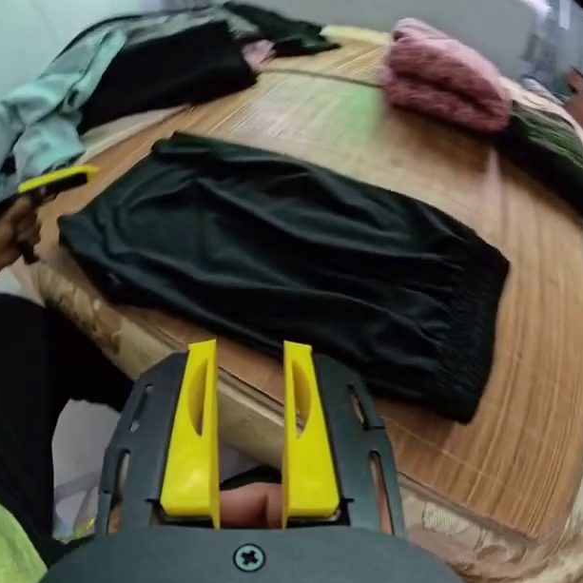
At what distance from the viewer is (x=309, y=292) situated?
0.29 meters

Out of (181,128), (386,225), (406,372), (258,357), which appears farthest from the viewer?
(181,128)

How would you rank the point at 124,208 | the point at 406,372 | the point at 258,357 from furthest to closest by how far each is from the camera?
the point at 124,208, the point at 258,357, the point at 406,372

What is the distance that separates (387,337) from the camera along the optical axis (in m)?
0.26

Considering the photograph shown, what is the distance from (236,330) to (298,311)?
0.235 ft

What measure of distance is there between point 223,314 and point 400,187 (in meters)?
0.34

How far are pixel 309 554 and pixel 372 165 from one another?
0.51m

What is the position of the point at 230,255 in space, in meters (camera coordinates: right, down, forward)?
(-0.077, -0.048, 0.336)

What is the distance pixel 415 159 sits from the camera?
452 mm

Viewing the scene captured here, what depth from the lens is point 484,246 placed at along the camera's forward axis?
289 mm

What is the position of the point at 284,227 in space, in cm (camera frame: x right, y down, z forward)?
(-0.7, -8.2, 34.0)

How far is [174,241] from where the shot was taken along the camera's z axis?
0.36 m

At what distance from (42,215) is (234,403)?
2.199 ft

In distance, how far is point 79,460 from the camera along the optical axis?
0.78m

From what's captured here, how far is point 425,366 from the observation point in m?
0.23

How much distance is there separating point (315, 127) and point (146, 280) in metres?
0.44

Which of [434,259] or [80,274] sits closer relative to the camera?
[434,259]

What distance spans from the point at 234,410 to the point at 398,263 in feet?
0.81

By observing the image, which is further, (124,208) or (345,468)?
(124,208)

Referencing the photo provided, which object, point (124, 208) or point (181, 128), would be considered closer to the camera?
point (124, 208)

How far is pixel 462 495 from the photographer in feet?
0.65

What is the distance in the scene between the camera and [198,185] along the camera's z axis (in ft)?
1.36

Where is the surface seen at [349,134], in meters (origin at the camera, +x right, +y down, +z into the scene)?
(0.119, -0.314, 0.489)
